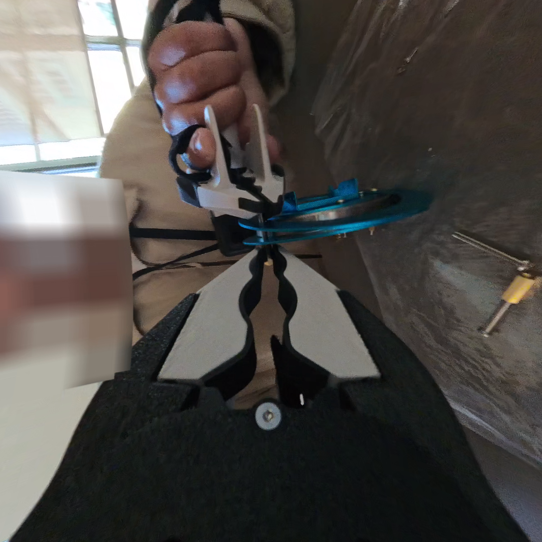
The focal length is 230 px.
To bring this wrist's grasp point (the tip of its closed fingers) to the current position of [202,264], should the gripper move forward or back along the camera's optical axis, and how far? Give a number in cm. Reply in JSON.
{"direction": "forward", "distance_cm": 19.8}

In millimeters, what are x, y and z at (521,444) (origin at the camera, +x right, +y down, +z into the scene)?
(142, 98, 128)

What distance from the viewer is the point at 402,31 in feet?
0.45

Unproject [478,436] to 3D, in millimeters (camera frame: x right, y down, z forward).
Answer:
(139, 111, 153)

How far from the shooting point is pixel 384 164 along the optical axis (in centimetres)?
17.5

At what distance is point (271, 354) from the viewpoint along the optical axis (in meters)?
0.33

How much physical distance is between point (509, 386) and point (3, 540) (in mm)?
2169

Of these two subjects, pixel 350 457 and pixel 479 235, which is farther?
pixel 479 235

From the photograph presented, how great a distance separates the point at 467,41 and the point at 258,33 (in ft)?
0.65

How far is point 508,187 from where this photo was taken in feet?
0.36

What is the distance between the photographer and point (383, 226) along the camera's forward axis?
0.19 meters

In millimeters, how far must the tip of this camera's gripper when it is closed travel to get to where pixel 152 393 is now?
108

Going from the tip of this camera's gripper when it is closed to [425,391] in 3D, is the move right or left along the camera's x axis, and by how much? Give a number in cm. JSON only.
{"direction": "right", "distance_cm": 4.2}

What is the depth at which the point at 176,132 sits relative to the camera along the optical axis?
180 millimetres

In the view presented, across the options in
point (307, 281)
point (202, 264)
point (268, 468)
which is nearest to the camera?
point (268, 468)

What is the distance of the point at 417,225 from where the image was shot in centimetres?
16.1

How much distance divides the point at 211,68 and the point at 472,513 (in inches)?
8.58

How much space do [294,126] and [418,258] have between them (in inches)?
9.16

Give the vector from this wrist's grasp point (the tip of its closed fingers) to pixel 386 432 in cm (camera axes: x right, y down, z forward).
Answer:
(2.5, 5.0, -10.4)

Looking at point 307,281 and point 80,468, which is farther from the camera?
point 307,281

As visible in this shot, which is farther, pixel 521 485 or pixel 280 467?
pixel 521 485

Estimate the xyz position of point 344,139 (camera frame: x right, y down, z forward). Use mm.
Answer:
(68, -122, 211)

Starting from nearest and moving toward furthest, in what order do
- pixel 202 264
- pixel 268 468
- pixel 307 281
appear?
pixel 268 468 < pixel 307 281 < pixel 202 264

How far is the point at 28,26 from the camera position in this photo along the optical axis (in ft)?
6.04

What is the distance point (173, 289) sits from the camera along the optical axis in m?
0.35

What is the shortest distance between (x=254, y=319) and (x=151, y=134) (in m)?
0.32

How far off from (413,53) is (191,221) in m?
0.31
